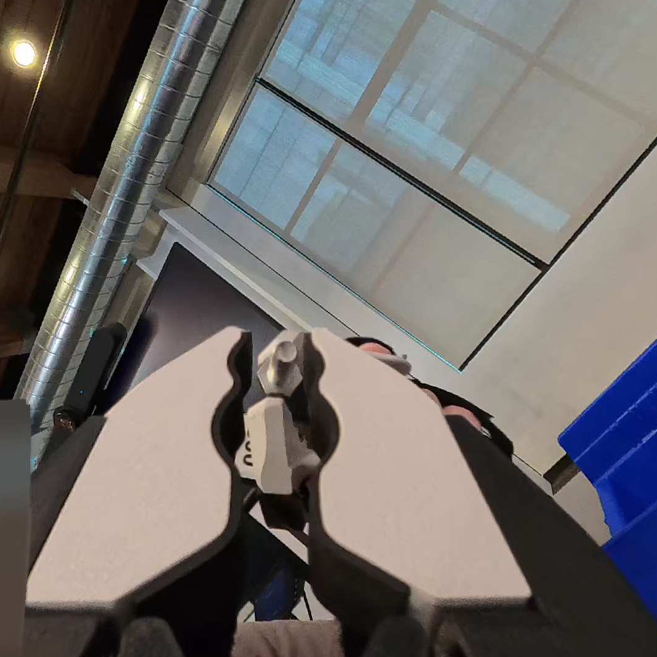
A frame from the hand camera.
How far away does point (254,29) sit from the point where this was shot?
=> Roughly 116.3 in.
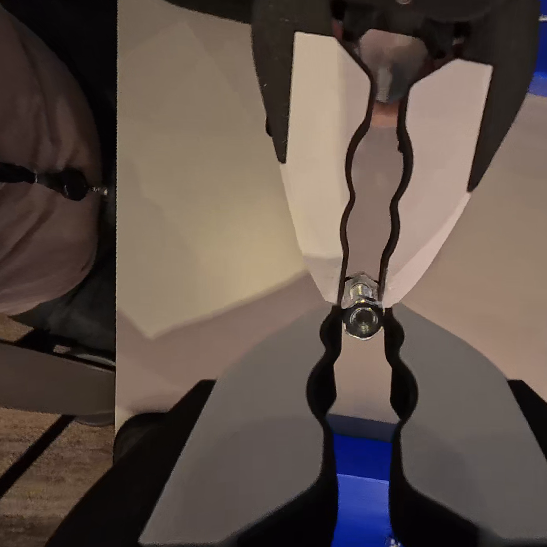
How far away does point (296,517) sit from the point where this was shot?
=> Roughly 2.5 in.
